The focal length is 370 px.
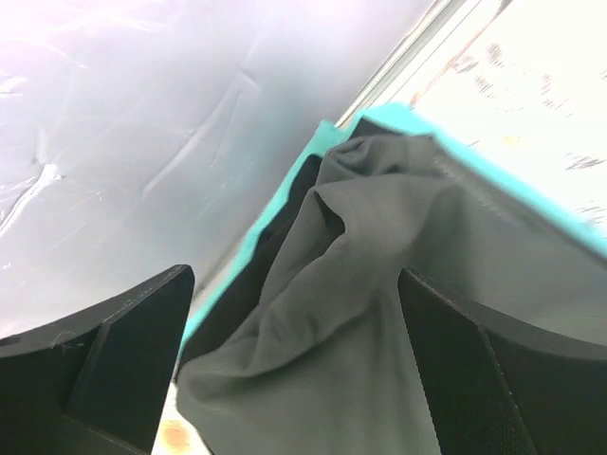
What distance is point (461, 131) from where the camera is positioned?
0.712ft

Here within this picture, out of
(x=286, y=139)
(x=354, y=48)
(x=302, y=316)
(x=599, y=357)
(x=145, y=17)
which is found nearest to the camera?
(x=599, y=357)

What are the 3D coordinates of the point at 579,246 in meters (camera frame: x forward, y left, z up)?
(0.156, -0.121, -0.007)

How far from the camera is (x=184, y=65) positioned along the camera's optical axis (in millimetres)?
153

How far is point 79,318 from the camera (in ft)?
0.295

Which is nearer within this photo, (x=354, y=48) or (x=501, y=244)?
(x=501, y=244)

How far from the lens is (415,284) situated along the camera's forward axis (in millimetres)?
129

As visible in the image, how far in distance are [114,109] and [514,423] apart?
16.0cm

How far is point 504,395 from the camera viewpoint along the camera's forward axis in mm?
74

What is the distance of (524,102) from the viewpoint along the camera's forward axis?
0.205 m

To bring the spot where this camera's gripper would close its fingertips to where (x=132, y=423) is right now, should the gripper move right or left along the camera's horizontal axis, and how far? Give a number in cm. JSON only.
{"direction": "left", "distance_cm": 4.2}

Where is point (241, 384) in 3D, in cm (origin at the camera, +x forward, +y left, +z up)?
(17.0, 2.5, -7.0)

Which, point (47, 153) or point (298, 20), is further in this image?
point (298, 20)

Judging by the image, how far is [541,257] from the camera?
0.159 meters

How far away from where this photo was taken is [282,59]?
7.52 inches

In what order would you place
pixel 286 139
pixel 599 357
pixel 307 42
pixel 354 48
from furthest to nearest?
pixel 286 139 → pixel 354 48 → pixel 307 42 → pixel 599 357

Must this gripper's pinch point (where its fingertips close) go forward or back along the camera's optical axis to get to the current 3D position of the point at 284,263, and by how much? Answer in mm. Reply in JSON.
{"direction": "forward", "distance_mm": 34}

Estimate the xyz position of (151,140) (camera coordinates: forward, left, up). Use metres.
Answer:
(0.169, 0.066, 0.041)

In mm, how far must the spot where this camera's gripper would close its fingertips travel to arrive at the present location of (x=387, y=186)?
59

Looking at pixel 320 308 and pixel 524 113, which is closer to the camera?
pixel 320 308

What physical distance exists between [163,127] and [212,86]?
0.030 metres

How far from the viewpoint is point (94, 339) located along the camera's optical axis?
80 mm

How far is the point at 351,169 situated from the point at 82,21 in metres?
0.118

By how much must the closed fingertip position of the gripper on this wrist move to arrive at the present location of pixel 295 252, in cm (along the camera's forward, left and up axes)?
(3.3, -0.1, 0.7)

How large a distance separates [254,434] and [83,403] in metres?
0.110

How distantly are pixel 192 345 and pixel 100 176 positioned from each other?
0.123 metres

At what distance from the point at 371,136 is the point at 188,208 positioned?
0.382 ft
